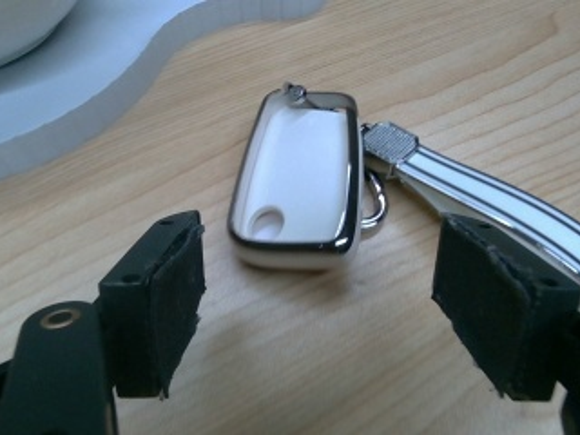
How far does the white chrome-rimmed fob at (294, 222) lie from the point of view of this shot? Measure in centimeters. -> 12.0 cm
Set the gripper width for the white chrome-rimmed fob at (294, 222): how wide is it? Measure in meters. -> 0.051 m
